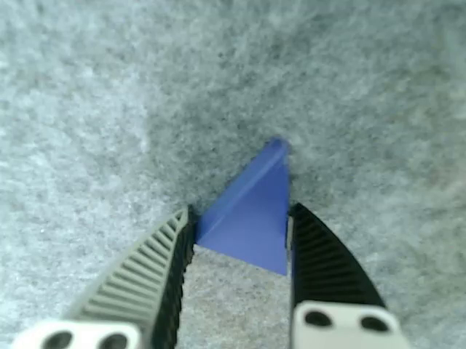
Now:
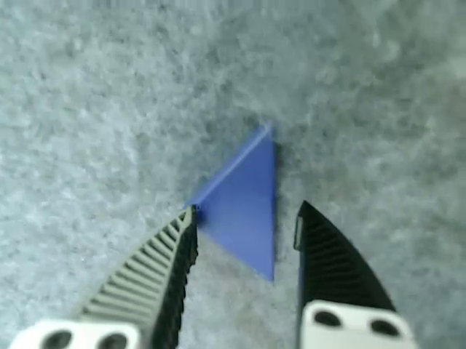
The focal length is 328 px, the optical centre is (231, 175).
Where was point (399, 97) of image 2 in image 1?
[443, 137]
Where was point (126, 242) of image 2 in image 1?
[94, 217]
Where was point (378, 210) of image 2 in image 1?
[370, 233]
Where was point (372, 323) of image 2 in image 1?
on the gripper
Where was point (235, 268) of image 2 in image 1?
[211, 260]
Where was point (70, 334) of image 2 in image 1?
on the gripper
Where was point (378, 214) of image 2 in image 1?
[368, 236]
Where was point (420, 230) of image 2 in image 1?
[396, 255]
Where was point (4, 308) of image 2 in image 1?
out of view
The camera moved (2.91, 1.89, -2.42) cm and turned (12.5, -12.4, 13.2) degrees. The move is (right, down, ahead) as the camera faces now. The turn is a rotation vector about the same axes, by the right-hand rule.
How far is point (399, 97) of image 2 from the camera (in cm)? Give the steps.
In image 1: (443, 137)
Lens distortion: small
Corrected for the turn = (443, 137) rotated by (-12.5, 12.4, -13.2) degrees = (546, 144)
Parallax in x = 546 - 399 = 147 px
Pixels from centre = 546 - 231 = 315 px
Depth = (focal length · move right - pixels from centre · move ahead) / parallax = (328 · 2.91 - 315 · (-2.42)) / 147 = (954.48 - (-762.3)) / 147 = 1716.78 / 147 = 11.7 cm
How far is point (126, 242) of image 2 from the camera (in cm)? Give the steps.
In image 1: (94, 217)
Lens distortion: small
Corrected for the turn = (94, 217) rotated by (-12.5, 12.4, -13.2) degrees = (187, 311)
Parallax in y = 311 - 242 = 69 px
Pixels from centre = 311 - 175 = 136 px
Depth = (focal length · move down - pixels from centre · move ahead) / parallax = (328 · 1.89 - 136 · (-2.42)) / 69 = (619.92 - (-329.12)) / 69 = 949.04 / 69 = 13.8 cm
